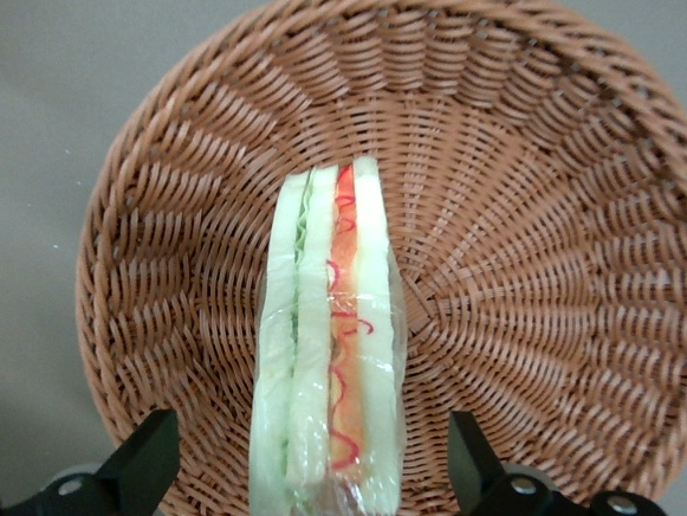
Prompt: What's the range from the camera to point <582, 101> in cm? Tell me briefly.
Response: Roughly 20.0 cm.

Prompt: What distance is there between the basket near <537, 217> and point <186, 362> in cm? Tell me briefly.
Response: It comes to 20.2 cm.

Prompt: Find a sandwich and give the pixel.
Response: <330, 372>

